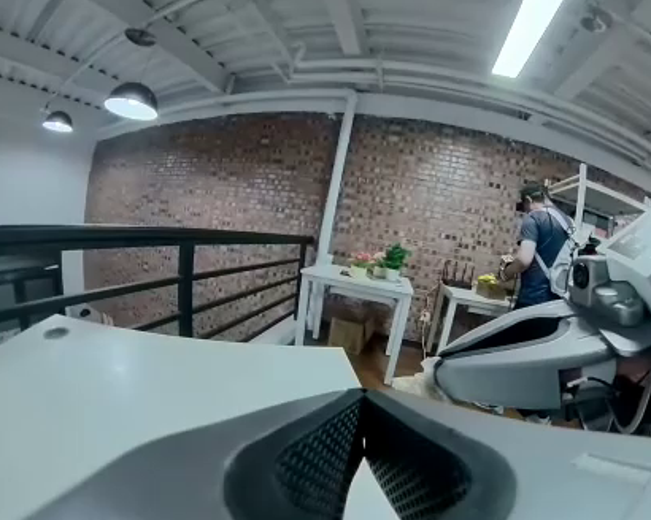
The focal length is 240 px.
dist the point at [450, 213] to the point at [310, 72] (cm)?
My estimate is 209.8cm.

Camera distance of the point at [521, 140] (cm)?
That's 187.7cm.

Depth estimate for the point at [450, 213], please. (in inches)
Somewhere near 85.3in.

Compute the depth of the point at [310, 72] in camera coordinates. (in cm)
I'd estimate 223.9cm.

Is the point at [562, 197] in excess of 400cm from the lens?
no

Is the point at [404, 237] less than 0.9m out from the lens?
no

